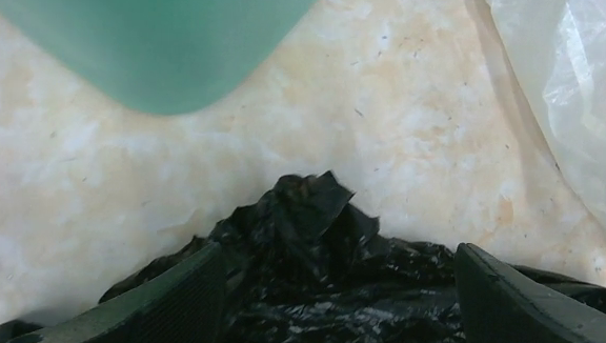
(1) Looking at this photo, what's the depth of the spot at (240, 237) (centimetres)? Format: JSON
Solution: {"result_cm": 24.1}
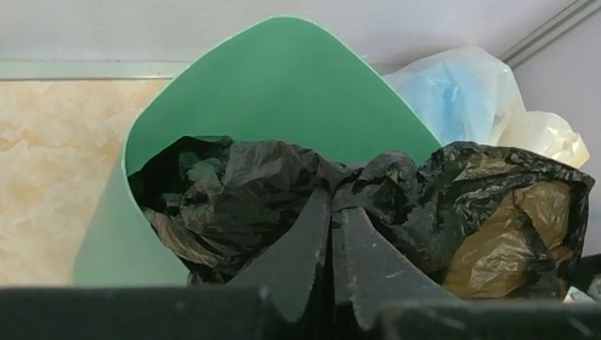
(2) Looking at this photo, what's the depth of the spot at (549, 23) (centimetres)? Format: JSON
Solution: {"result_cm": 88.7}
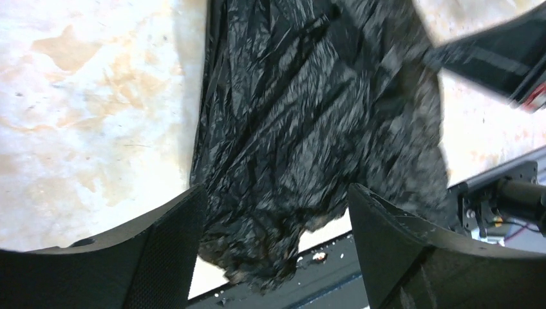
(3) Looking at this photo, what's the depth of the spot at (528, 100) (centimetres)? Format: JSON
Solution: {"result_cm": 21.0}
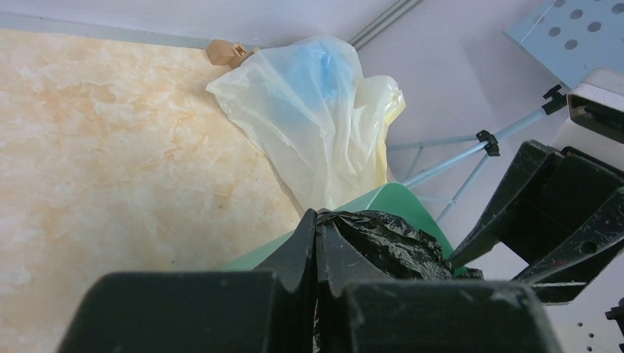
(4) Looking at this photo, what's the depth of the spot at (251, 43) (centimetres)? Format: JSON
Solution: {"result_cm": 66.6}
